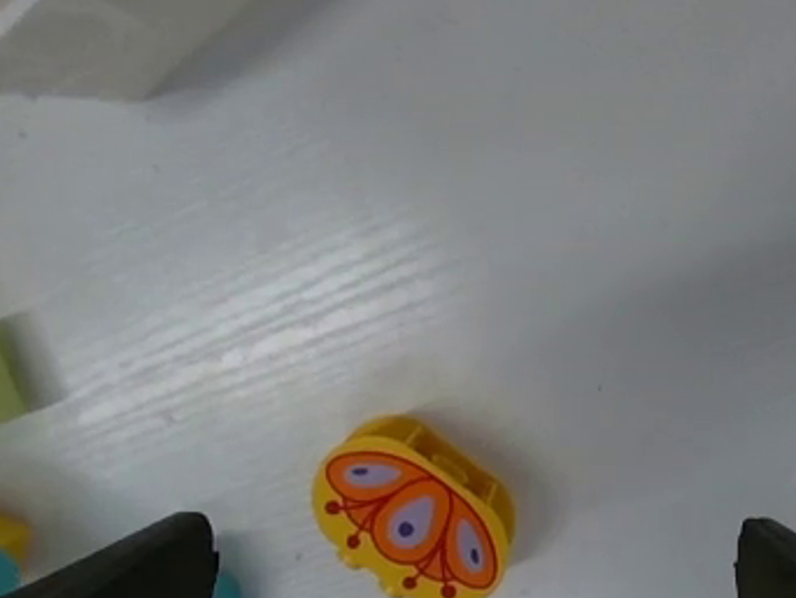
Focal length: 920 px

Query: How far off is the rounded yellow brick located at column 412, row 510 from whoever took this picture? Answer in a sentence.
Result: That's 26.8 cm.
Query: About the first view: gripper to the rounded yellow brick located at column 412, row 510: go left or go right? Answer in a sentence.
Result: It's left for the rounded yellow brick located at column 412, row 510.
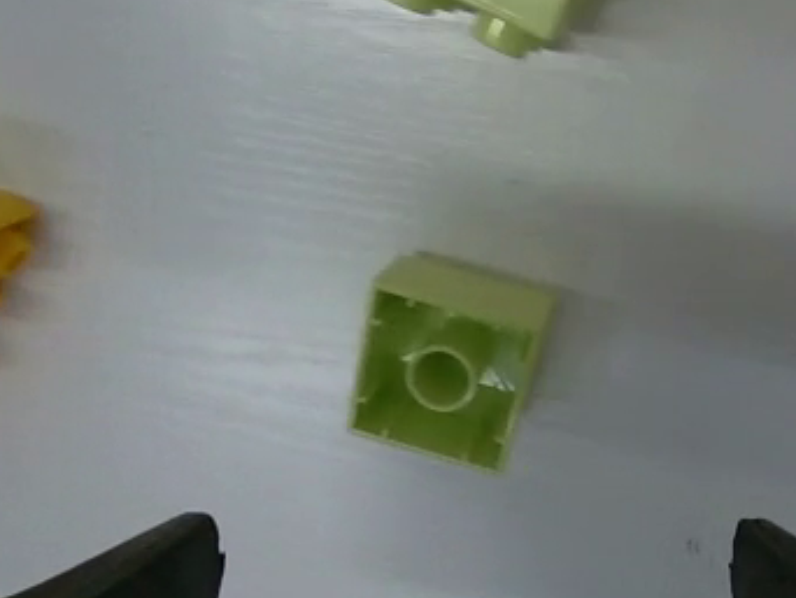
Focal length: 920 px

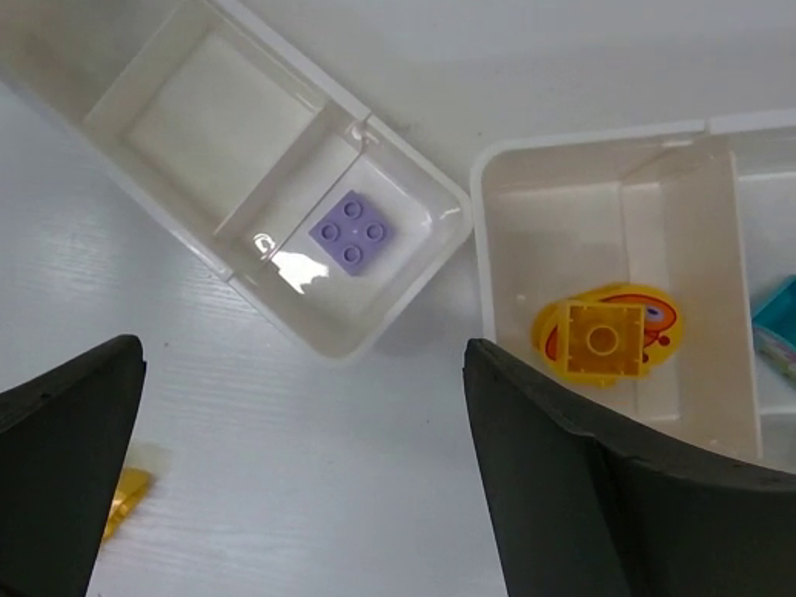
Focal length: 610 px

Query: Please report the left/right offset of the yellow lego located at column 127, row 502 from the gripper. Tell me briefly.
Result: Around 9.8 cm to the left.
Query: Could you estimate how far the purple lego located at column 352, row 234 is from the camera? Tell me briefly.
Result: About 30.9 cm.
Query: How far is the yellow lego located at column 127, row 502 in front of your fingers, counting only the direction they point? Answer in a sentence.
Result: That'd be 3.0 cm.
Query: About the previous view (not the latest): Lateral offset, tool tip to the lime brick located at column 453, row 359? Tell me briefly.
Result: Approximately 0.5 cm to the left.
